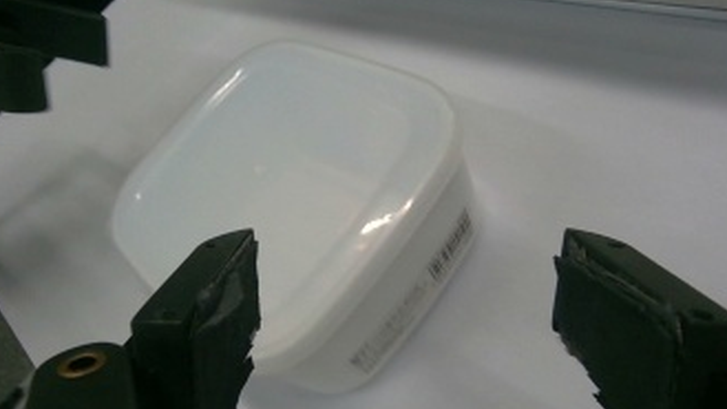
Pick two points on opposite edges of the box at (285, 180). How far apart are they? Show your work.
Actual span ≈ 13.1 cm
Endpoints: (195, 106), (434, 302)
Span in pixels = √((434 − 195)² + (302 − 106)²) = 309 px
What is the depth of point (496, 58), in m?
0.244
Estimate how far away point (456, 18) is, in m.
0.269
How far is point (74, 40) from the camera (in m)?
0.224
